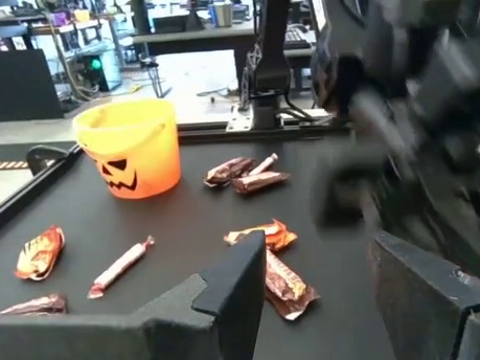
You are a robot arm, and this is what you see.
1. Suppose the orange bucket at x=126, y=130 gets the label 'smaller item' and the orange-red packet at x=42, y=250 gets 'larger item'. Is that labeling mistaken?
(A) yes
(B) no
A
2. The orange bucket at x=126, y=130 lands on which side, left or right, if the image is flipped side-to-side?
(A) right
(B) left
A
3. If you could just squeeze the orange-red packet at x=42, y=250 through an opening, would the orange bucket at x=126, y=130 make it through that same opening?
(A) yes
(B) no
B
